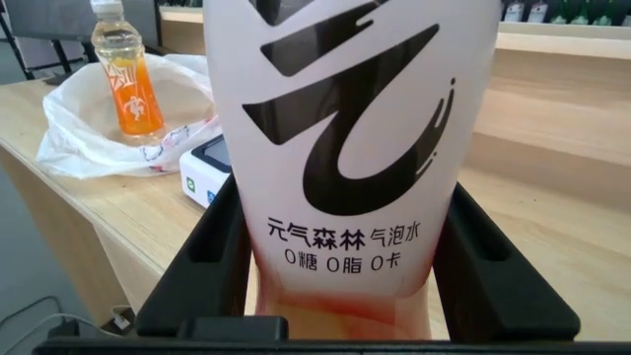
Of point (261, 15) and point (506, 157), the more distant from the viewpoint is point (506, 157).
Point (367, 228) sits 7.6 cm from the camera.
Of point (232, 126) and point (515, 157), the shallower in depth is point (232, 126).
